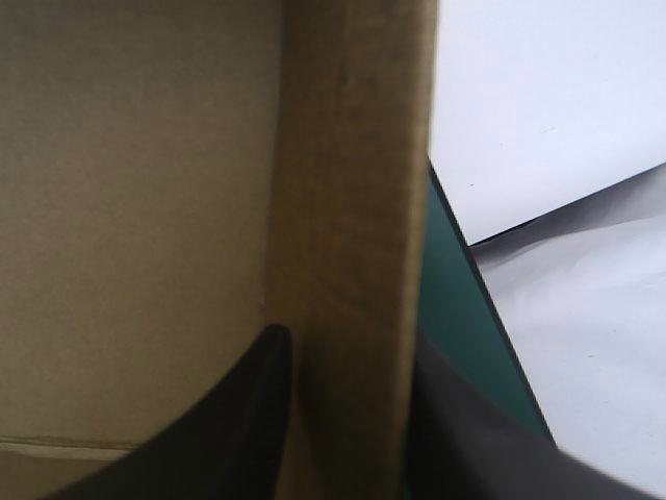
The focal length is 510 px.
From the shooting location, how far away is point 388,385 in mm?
88

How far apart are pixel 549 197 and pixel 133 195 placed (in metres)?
0.273

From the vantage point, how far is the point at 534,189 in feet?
1.139

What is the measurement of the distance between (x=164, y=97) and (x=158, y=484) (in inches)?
5.51

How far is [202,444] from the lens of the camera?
0.238 ft

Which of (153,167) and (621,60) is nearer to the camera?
(153,167)

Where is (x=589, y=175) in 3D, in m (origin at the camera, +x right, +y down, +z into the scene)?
(0.172, -0.034, 0.347)

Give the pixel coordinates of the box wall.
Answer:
(354, 188)

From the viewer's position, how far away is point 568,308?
1.026ft

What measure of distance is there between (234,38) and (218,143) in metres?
0.036

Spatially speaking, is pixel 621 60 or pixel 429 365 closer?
pixel 429 365

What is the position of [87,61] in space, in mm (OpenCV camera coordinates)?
(-81, -55, 173)

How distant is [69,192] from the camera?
17.7 cm

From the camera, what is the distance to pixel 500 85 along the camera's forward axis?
34.4 cm

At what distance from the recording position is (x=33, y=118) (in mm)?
174

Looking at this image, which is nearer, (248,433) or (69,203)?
(248,433)

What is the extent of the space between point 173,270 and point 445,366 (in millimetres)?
115

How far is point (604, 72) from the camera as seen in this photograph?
34.4cm
